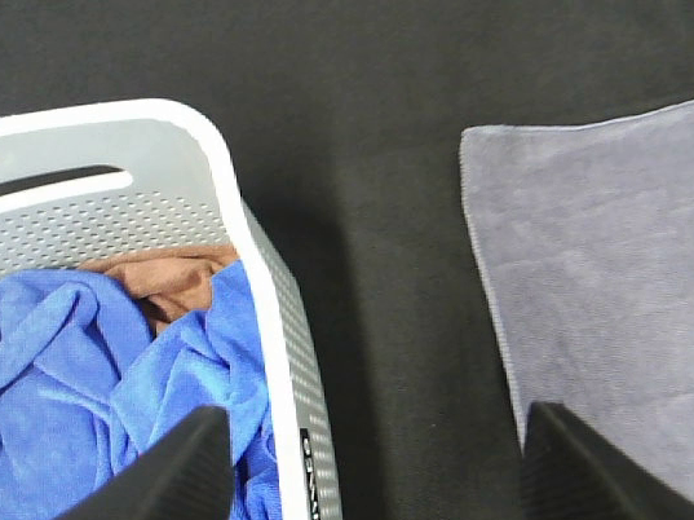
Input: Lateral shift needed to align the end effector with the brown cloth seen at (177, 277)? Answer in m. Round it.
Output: Compared with the fingertips, the brown cloth seen at (177, 277) sits off to the side by 0.13 metres left.
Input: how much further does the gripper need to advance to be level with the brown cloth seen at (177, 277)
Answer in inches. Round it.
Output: The gripper's remaining advance to be level with the brown cloth seen at (177, 277) is 12 inches.
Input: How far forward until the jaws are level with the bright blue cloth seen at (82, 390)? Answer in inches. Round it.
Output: Measured along the approach axis, the fingertips are short of the bright blue cloth seen at (82, 390) by 10 inches.
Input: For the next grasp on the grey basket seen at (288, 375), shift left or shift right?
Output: With respect to the fingers, the grey basket seen at (288, 375) is located on the left.
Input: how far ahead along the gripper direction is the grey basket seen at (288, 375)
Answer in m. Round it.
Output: The along-axis distance from the fingertips to the grey basket seen at (288, 375) works out to 0.17 metres.
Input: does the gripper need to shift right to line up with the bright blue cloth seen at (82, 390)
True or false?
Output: false
